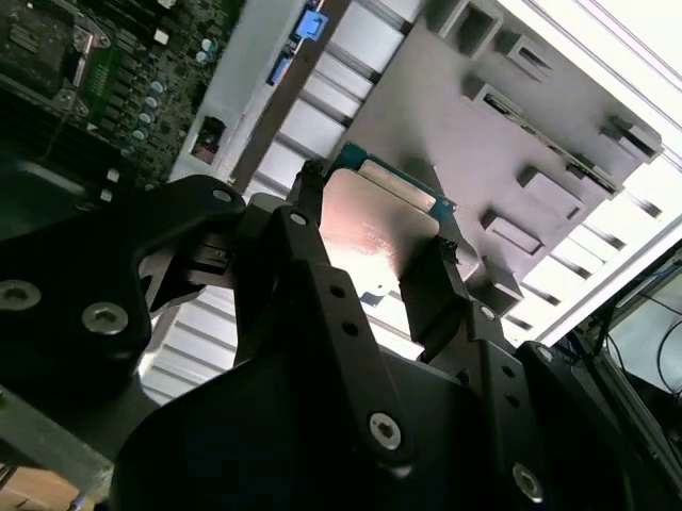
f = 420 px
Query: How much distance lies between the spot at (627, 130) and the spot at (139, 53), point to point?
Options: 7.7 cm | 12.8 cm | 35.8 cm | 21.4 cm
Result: 35.8 cm
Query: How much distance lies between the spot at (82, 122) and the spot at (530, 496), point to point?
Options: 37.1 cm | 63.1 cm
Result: 37.1 cm
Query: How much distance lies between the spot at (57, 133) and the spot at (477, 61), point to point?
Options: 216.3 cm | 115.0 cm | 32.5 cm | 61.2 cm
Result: 32.5 cm
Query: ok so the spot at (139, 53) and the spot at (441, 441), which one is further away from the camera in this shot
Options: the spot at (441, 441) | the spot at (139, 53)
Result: the spot at (139, 53)
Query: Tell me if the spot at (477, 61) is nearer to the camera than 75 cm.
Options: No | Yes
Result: Yes
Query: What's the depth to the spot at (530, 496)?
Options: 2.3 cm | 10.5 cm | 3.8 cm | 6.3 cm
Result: 6.3 cm
